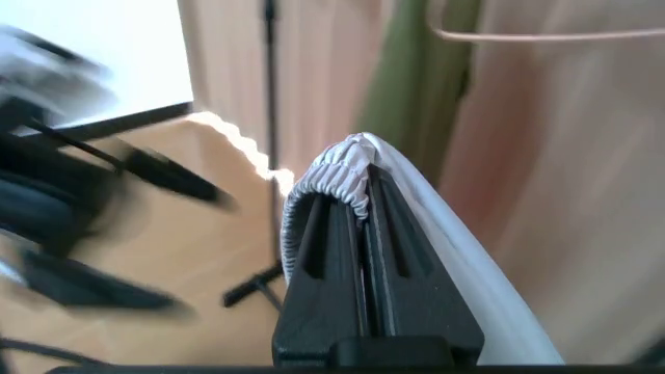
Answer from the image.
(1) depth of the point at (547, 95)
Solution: 55.4 centimeters
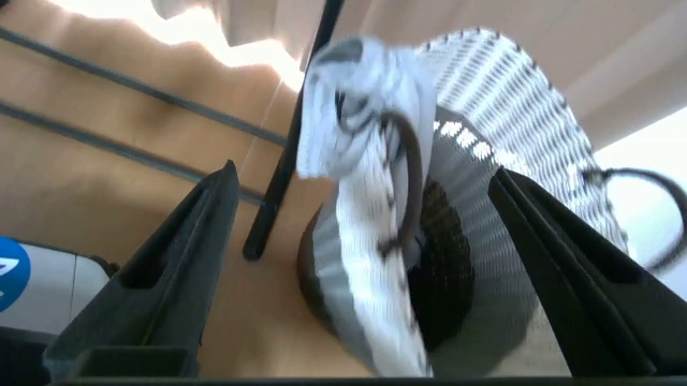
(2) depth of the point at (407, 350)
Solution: 31.3 centimeters
